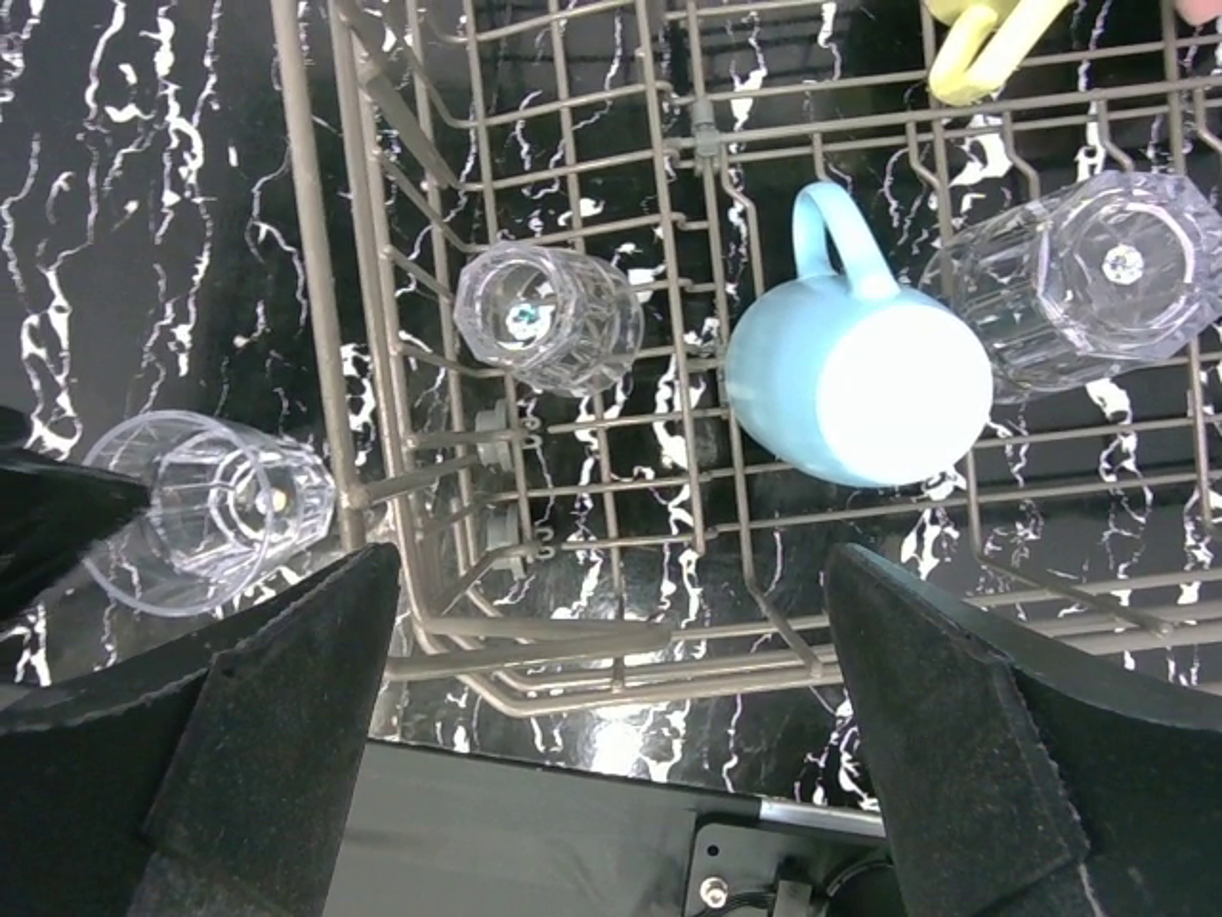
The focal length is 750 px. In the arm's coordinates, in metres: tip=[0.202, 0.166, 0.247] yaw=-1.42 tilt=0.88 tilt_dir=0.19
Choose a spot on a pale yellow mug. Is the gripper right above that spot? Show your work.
Pale yellow mug: at (974, 65)
Spot straight below the gripper: (638, 506)
Error right in the picture ≈ 0.140 m
Error up in the picture ≈ 0.180 m
Picture right, in the arm's axes = (cos(yaw), sin(yaw)) = (cos(-1.42), sin(-1.42)) = (0.150, -0.989)
Picture up, in the arm's axes = (-sin(yaw), cos(yaw)) = (0.989, 0.150)
Move = error right × picture right + error up × picture up = 0.140 × (0.150, -0.989) + 0.180 × (0.989, 0.150) = (0.199, -0.111) m
Goal = tip + move = (0.202, 0.166) + (0.199, -0.111) = (0.401, 0.055) m
Length of the move = √(0.199² + (-0.111)²) = 0.228 m
Lined up (within 0.02 m)? 0.228 ≥ 0.02, so no
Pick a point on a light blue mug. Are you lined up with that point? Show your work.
Light blue mug: at (860, 381)
Spot straight below the gripper: (638, 506)
Error right in the picture ≈ 0.074 m
Error up in the picture ≈ 0.046 m
Picture right, in the arm's axes = (cos(yaw), sin(yaw)) = (cos(-1.42), sin(-1.42)) = (0.150, -0.989)
Picture up, in the arm's axes = (-sin(yaw), cos(yaw)) = (0.989, 0.150)
Move = error right × picture right + error up × picture up = 0.074 × (0.150, -0.989) + 0.046 × (0.989, 0.150) = (0.057, -0.066) m
Goal = tip + move = (0.202, 0.166) + (0.057, -0.066) = (0.259, 0.100) m
Length of the move = √(0.057² + (-0.066)²) = 0.087 m
Lined up (within 0.02 m)? 0.087 ≥ 0.02, so no
